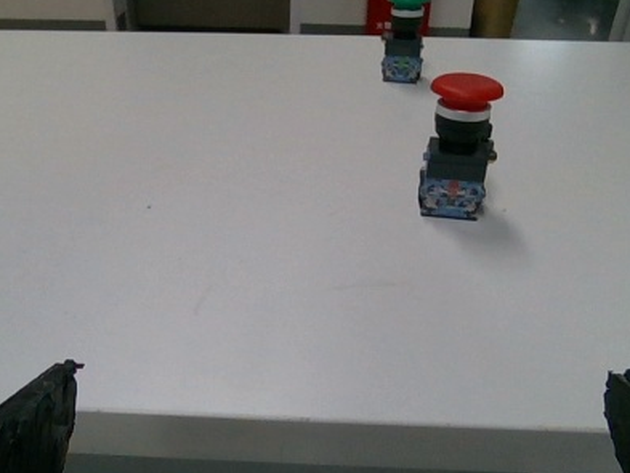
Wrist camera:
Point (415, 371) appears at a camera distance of 0.264 meters.
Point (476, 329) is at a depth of 0.288 meters.
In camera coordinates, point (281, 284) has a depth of 0.313 meters.
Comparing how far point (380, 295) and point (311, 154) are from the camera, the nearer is point (380, 295).
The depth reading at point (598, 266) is 0.336 meters.
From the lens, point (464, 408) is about 0.247 meters away.
